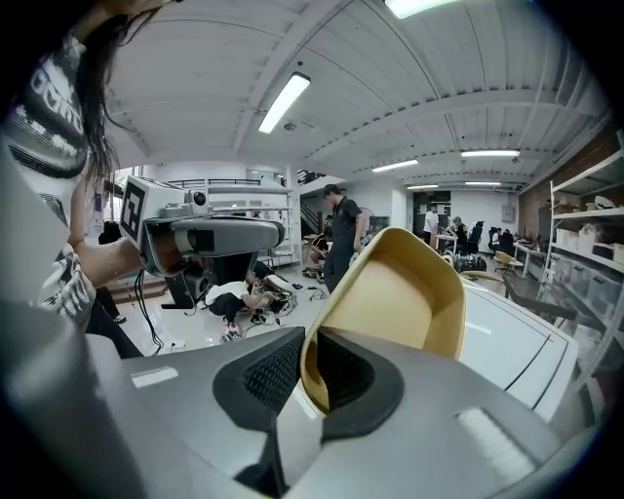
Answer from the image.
> dist pixel column 440, row 178 to pixel column 191, row 279, in metres?
The estimated distance from pixel column 191, row 279 to pixel column 440, row 178 is 7.10 m.
> Find the real distance, not the image one, between pixel column 415, row 164 and pixel column 392, row 202. [metres]
From pixel column 415, row 164 to pixel column 392, row 202 it is 1.61 m.
> Tell me how far into the scene pixel column 440, row 178 sits, measured from the camera. [metres]
The estimated depth of pixel column 440, row 178 from the camera is 4.21 m.
